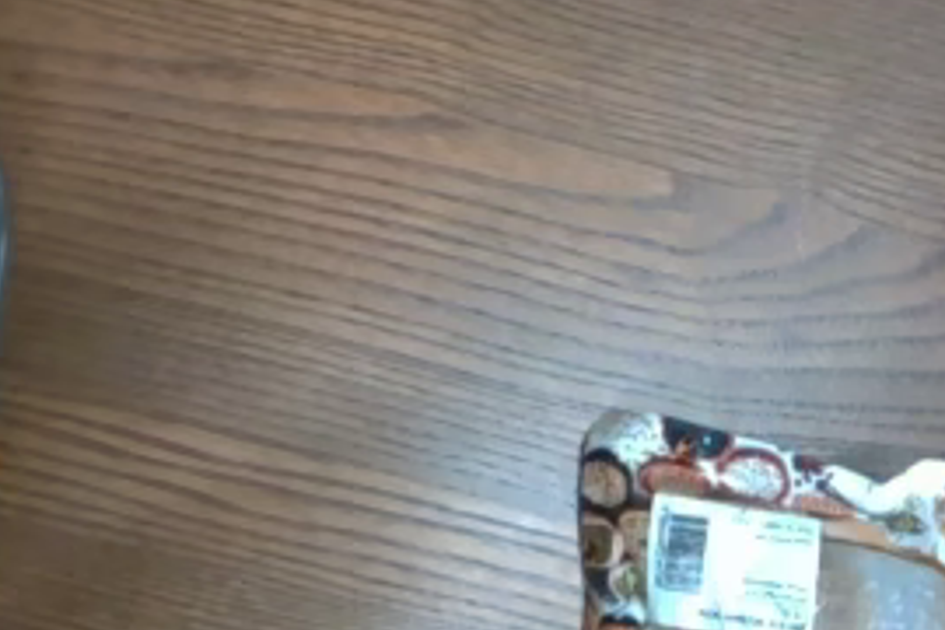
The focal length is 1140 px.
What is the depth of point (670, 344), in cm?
37.9
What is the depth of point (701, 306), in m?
0.380
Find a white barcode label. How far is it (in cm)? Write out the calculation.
Location: (729, 551)
Endpoints: (648, 558), (815, 583)
Span in pixels = √((815 - 648)² + (583 - 558)²) = 169 px
Actual span ≈ 4.8 cm
Distance from the camera = focal length × actual span / span in pixels = 1140 × 4.8 / 169 = 32.4 cm
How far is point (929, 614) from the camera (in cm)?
32.1
